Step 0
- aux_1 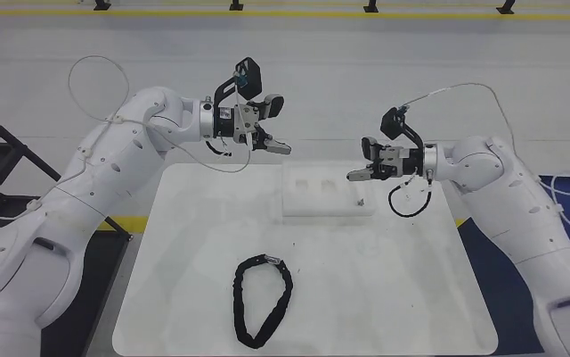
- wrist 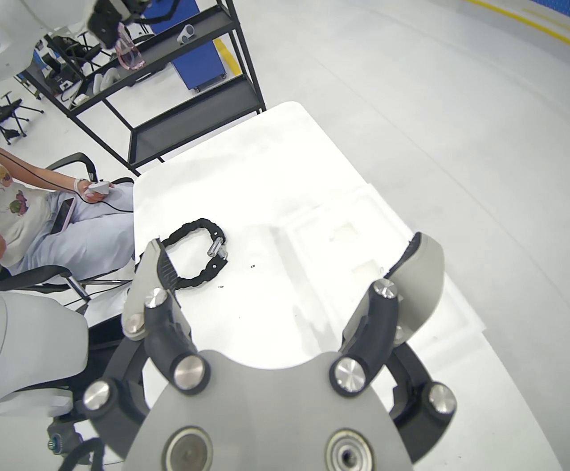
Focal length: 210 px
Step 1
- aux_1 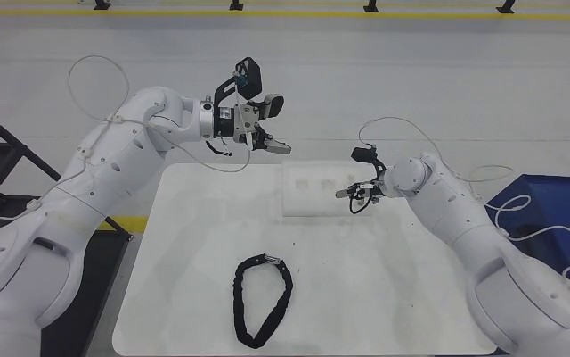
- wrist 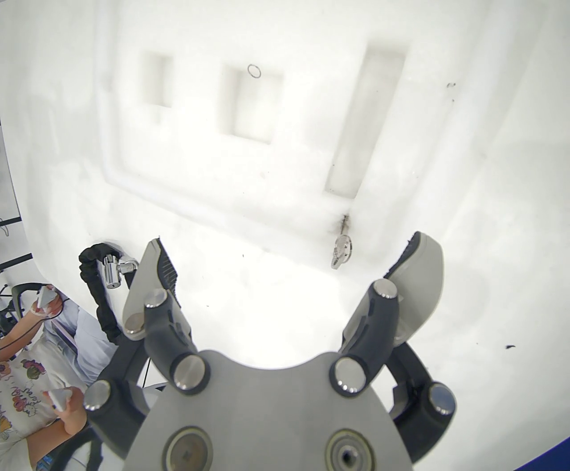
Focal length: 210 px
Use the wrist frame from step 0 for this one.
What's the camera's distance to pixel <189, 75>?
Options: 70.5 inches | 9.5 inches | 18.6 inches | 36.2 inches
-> 70.5 inches
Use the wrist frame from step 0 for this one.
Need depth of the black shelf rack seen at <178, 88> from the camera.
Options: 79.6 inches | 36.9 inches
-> 79.6 inches
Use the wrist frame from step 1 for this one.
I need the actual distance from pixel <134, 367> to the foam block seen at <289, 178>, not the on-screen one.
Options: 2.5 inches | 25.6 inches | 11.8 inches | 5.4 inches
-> 5.4 inches
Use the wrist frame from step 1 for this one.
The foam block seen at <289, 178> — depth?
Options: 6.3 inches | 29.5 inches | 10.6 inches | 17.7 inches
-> 6.3 inches
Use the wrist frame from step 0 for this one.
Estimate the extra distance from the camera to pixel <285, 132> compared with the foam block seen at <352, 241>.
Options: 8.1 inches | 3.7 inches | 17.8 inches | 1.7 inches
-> 8.1 inches
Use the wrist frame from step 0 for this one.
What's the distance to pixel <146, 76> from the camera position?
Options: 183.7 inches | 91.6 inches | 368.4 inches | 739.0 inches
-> 91.6 inches
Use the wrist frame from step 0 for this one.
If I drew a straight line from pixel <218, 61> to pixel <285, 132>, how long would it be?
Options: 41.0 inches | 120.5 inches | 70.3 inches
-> 70.3 inches
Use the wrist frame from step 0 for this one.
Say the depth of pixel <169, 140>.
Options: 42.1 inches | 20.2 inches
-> 42.1 inches
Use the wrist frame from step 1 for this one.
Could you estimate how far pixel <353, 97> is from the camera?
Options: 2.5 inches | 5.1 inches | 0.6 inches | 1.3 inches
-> 5.1 inches
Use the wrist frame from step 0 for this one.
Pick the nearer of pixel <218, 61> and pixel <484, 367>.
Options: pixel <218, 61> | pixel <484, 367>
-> pixel <484, 367>
